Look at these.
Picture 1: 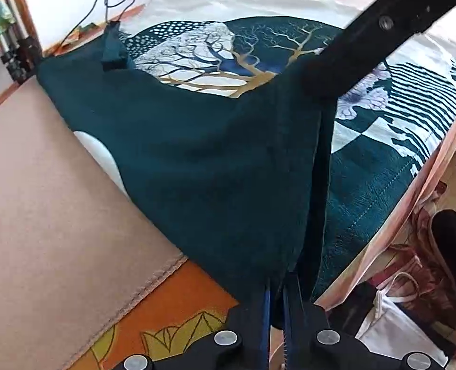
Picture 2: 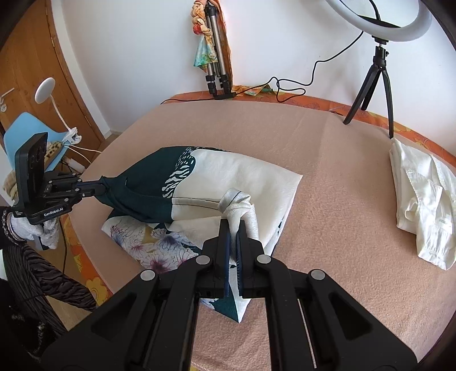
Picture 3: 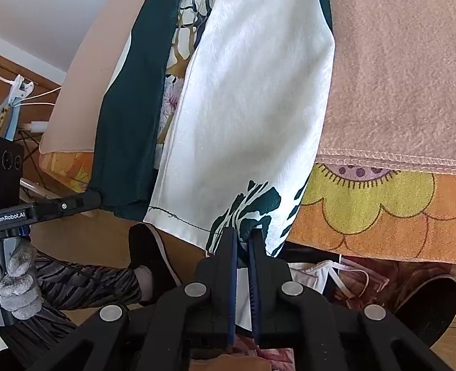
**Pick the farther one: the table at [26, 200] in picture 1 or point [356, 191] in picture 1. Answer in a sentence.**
When the table at [26, 200] in picture 1 and point [356, 191] in picture 1 are compared by camera distance, the farther is the table at [26, 200] in picture 1.

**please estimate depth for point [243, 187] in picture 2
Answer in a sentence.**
The camera sees point [243, 187] in picture 2 at a depth of 0.205 m.

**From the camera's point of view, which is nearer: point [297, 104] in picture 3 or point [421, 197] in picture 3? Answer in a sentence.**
Of point [297, 104] in picture 3 and point [421, 197] in picture 3, the camera is closer to point [421, 197] in picture 3.

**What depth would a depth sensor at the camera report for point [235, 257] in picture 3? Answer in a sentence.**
From where the picture was taken, point [235, 257] in picture 3 is about 0.097 m away.

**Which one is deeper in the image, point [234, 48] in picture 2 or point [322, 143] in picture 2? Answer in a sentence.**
Between point [322, 143] in picture 2 and point [234, 48] in picture 2, the more distant from the lens is point [234, 48] in picture 2.

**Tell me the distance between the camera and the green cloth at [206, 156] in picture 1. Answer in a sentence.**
Along the camera's viewing axis, the green cloth at [206, 156] in picture 1 is 0.168 m out.

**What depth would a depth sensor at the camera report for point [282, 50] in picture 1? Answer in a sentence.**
Seen from the camera, point [282, 50] in picture 1 lies at a depth of 0.258 m.

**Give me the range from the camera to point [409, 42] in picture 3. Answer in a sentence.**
Point [409, 42] in picture 3 lies at roughly 0.108 m from the camera.

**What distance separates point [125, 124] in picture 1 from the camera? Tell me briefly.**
The depth of point [125, 124] in picture 1 is 0.220 m.

